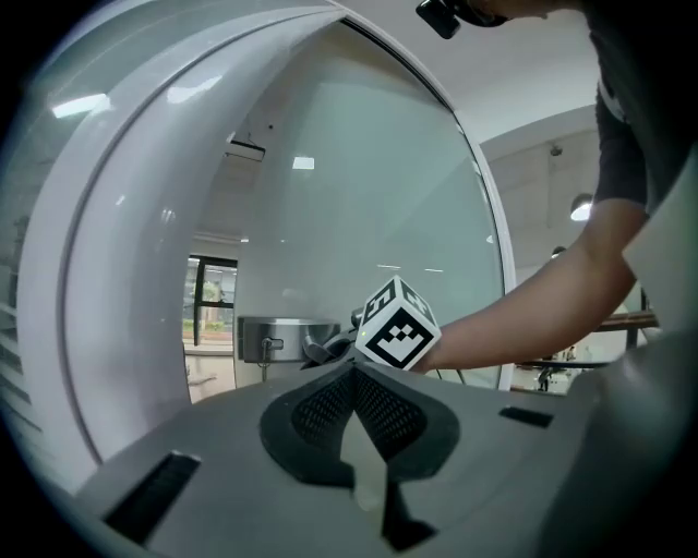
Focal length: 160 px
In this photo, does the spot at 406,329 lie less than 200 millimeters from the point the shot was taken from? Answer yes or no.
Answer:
yes
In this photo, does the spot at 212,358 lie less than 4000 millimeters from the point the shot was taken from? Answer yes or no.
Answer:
yes
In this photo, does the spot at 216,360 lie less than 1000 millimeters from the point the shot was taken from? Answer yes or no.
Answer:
no
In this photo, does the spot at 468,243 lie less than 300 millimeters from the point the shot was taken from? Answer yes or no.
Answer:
no
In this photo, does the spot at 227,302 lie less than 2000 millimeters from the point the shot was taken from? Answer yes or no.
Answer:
no
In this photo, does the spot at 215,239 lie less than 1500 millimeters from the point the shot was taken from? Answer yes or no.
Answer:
no
